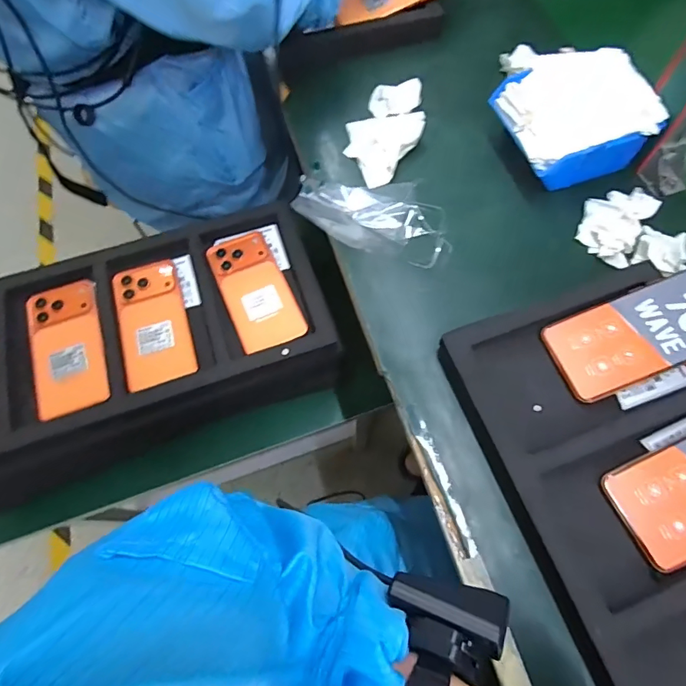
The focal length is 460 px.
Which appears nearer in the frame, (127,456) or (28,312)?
(28,312)

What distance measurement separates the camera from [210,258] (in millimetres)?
579

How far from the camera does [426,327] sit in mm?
424

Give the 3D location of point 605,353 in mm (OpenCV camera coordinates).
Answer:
(230, 9, 391)

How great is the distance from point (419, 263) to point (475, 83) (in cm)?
26.6

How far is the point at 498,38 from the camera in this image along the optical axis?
0.559m

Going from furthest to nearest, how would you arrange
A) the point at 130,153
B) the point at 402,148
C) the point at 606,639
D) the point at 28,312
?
the point at 130,153 > the point at 28,312 > the point at 402,148 > the point at 606,639

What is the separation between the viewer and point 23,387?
0.524m

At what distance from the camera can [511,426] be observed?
377 millimetres

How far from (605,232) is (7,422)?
65.2cm

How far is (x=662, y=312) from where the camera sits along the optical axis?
0.389 meters

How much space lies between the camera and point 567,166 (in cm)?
44.1

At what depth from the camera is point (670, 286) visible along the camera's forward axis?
0.393m

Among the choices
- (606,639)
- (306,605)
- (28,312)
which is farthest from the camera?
(28,312)

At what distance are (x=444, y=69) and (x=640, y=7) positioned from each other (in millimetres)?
322

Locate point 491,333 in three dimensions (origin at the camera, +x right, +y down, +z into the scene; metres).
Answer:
(0.134, -0.009, 0.406)

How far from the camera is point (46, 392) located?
51.6 centimetres

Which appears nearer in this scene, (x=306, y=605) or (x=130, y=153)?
(x=306, y=605)

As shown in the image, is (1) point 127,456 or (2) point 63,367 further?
(1) point 127,456

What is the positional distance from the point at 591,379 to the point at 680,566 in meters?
0.149

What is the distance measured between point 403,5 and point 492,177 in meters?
0.264

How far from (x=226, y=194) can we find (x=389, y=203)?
408 millimetres

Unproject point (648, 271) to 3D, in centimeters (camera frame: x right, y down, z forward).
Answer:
(28.6, -6.7, 41.3)
